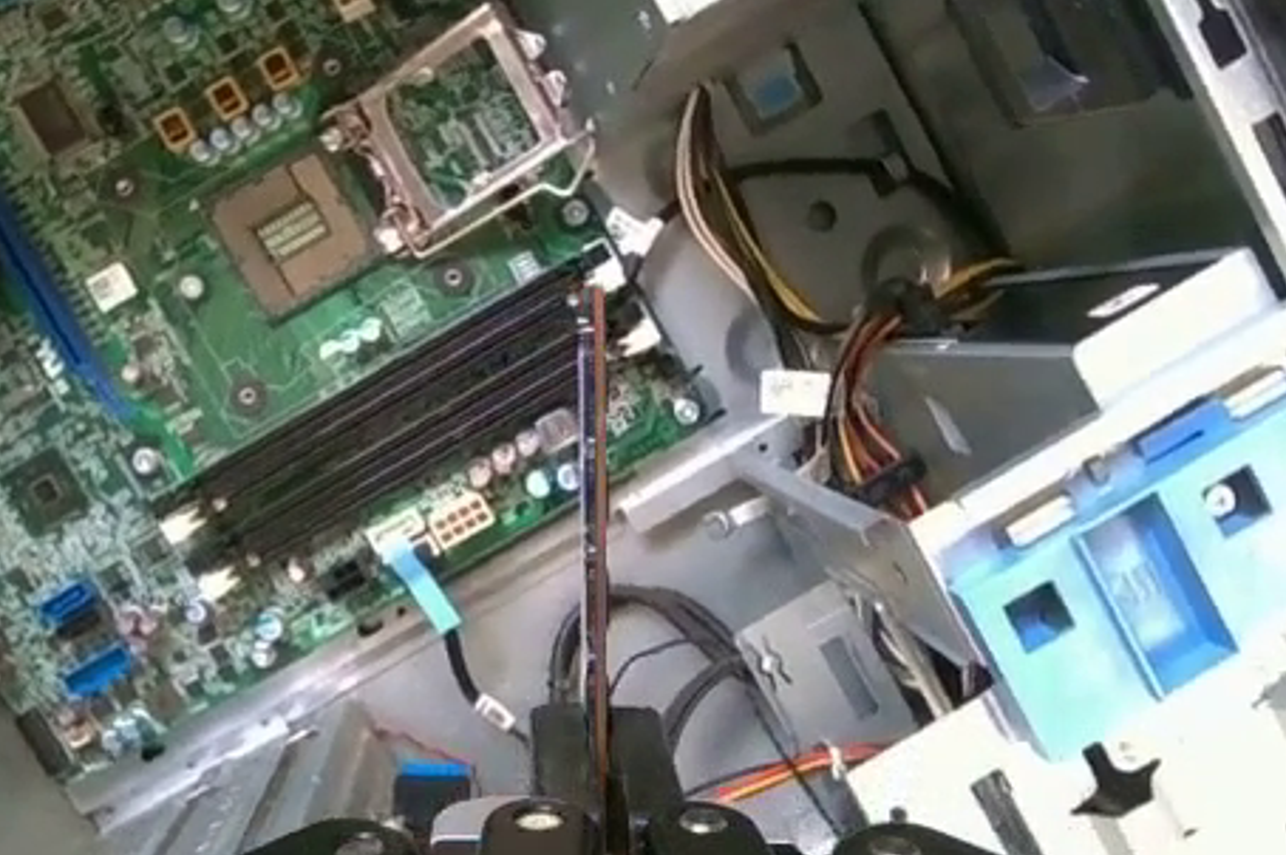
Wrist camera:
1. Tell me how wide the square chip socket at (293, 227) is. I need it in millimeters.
39 mm.
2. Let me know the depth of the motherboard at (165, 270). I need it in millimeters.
352 mm.
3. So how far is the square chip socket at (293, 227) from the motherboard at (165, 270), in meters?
0.043 m.
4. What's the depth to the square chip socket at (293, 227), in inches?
13.8 in.
